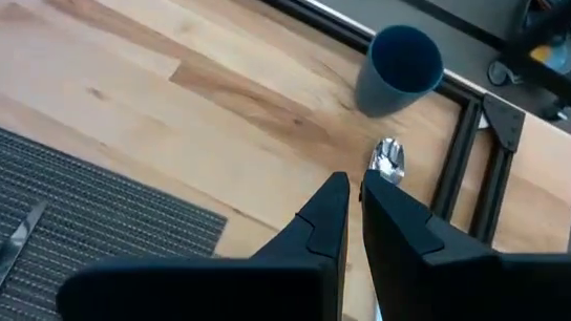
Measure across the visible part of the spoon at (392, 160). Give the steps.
Actual size ≈ 4.0 cm
Edge pixels: (374, 151), (404, 166)
Size in pixels = sqrt((404 - 374)^2 + (166 - 151)^2) = 34 px
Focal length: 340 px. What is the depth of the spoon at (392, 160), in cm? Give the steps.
Distance = focal length * actual size / size in pixels = 340 * 4.0 / 34 = 40.0 cm
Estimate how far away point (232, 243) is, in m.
0.35
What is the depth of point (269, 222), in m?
0.36
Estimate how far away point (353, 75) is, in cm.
44.3
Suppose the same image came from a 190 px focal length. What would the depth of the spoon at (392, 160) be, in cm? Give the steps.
Distance = focal length * actual size / size in pixels = 190 * 4.0 / 34 = 22.4 cm
